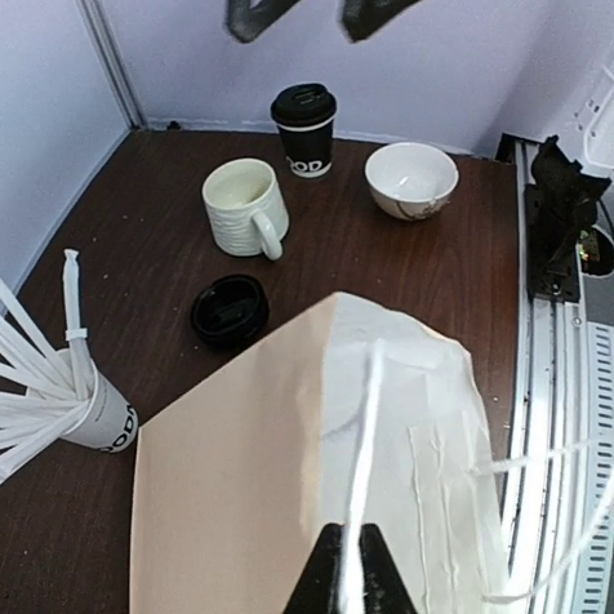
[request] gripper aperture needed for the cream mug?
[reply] 3.6 in.
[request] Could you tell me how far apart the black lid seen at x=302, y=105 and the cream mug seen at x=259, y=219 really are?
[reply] 6.9 in.
